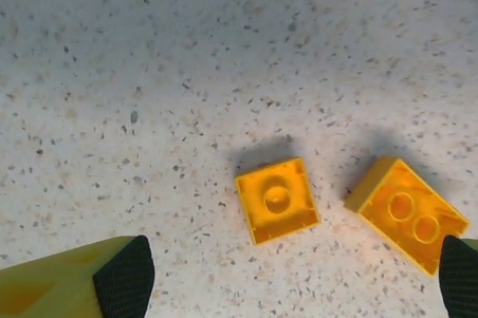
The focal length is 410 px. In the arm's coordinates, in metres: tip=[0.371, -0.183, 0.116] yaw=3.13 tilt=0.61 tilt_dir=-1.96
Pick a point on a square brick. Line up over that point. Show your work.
Square brick: pixel (277, 200)
Going straight down, the gripper lands at: (245, 203)
Offset right in the picture: about 0.015 m
Offset up in the picture: about 0.001 m
Picture right, in the arm's axes = (cos(yaw), sin(yaw)) = (cos(3.13), sin(3.13)) = (-1.000, 0.012)
Picture up, in the arm's axes = (-sin(yaw), cos(yaw)) = (-0.012, -1.000)
Move = offset right * picture right + offset up * picture up = 0.015 * (-1.000, 0.012) + 0.001 * (-0.012, -1.000) = (-0.015, -0.001) m
New position = tip + move = (0.371, -0.183) + (-0.015, -0.001) = (0.356, -0.184) m
Length of the move = sqrt((-0.015)^2 + (-0.001)^2) = 0.015 m
Lined up before the move (within 0.02 m)? 0.015 < 0.02, so yes
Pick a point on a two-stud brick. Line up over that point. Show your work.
Two-stud brick: pixel (408, 213)
Going straight down, the gripper lands at: (245, 203)
Offset right in the picture: about 0.072 m
Offset up in the picture: about -0.005 m
Picture right, in the arm's axes = (cos(yaw), sin(yaw)) = (cos(3.13), sin(3.13)) = (-1.000, 0.012)
Picture up, in the arm's axes = (-sin(yaw), cos(yaw)) = (-0.012, -1.000)
Move = offset right * picture right + offset up * picture up = 0.072 * (-1.000, 0.012) + (-0.005) * (-0.012, -1.000) = (-0.072, 0.006) m
New position = tip + move = (0.371, -0.183) + (-0.072, 0.006) = (0.299, -0.177) m
Length of the move = sqrt((-0.072)^2 + 0.006^2) = 0.072 m
Lined up before the move (within 0.02 m)? 0.072 >= 0.02, so no
